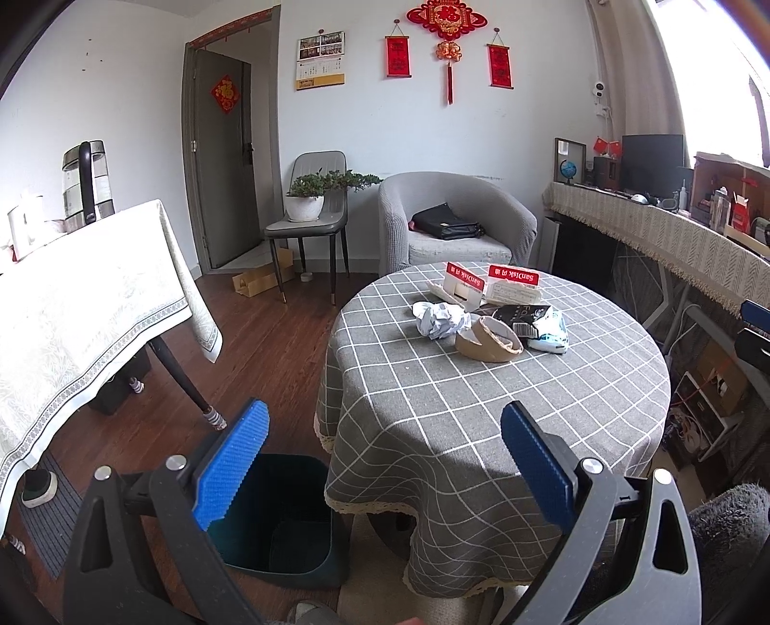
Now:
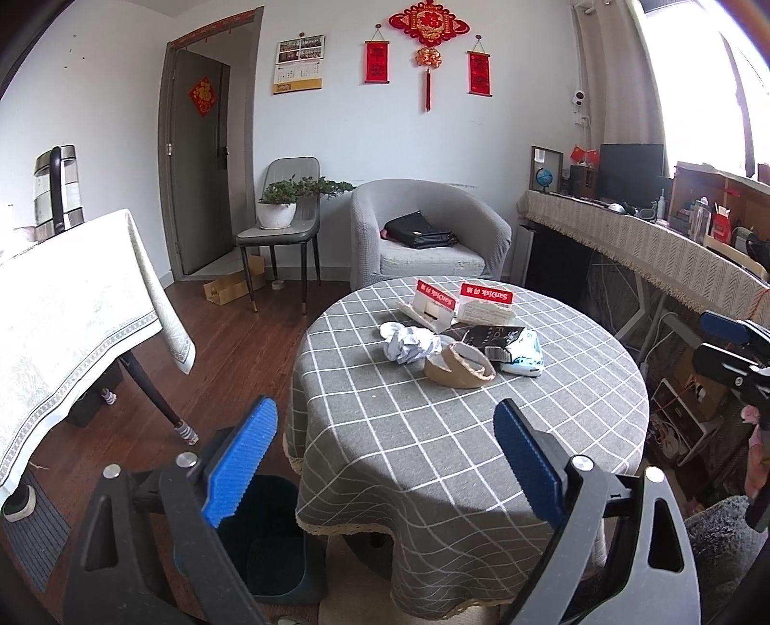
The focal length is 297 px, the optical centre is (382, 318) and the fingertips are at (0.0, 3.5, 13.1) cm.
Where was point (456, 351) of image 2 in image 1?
[486, 325]
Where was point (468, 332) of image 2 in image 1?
[496, 311]
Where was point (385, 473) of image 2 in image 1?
[418, 438]
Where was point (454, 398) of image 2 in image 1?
[483, 370]
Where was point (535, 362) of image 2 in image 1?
[561, 339]
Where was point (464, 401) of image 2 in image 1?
[493, 373]
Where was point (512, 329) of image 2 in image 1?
[539, 307]
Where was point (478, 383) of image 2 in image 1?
[507, 357]
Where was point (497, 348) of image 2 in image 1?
[525, 325]
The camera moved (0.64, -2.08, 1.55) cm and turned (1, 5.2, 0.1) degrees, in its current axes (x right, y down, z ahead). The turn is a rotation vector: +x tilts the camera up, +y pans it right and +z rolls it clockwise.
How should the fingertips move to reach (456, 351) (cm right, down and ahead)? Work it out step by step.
In image 1: (486, 325)
Lens distortion: small
Without the rotation = (486, 325) rotated by (-1, -5.2, -0.1) degrees = (457, 330)
Disparity in y = 330 − 351 = -21 px
Pixels from centre = 330 − 318 = 12 px
Depth = (focal length × move down − pixels from centre × move ahead) ÷ disparity = (297 × (-2.08) − 12 × 1.55) ÷ (-21) = (-617.76 − 18.6) ÷ (-21) = -636.36 ÷ (-21) = 30.3 cm
Right of the camera ≈ 7.7 cm
Down from the camera ≈ 3.4 cm
Offset = (right, down, depth) − fingertips = (7.7, 3.4, 30.3) − (0.0, 3.5, 13.1) = (7.7, -0.1, 17.2) cm
Between the fingers? no
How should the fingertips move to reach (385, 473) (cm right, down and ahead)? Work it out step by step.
In image 1: (418, 438)
Lens distortion: too large to triangulate
Estimated depth ≈ 20.9 cm
Right of the camera ≈ 0.2 cm
Down from the camera ≈ 12.1 cm
Offset = (right, down, depth) − fingertips = (0.2, 12.1, 20.9) − (0.0, 3.5, 13.1) = (0.2, 8.6, 7.8) cm
Between the fingers? no
